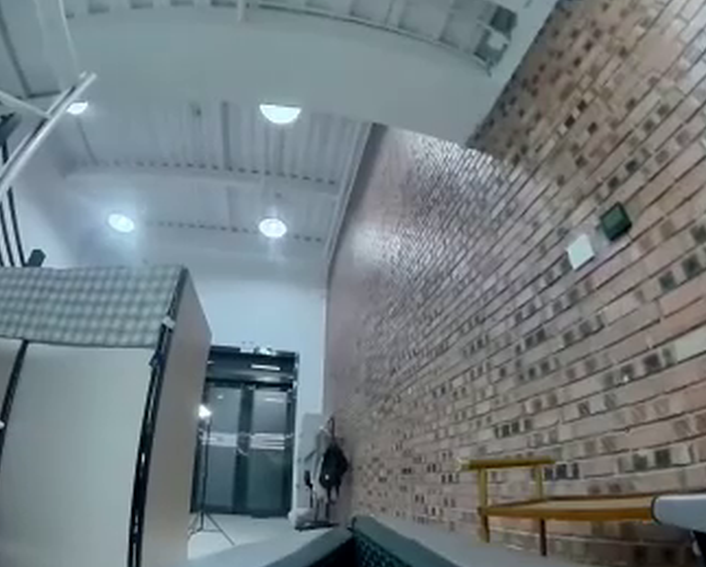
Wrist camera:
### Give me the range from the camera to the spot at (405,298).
255 centimeters

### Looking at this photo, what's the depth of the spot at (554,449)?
90 centimeters

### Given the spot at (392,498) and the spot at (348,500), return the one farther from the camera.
The spot at (348,500)

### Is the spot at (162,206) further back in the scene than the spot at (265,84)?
Yes

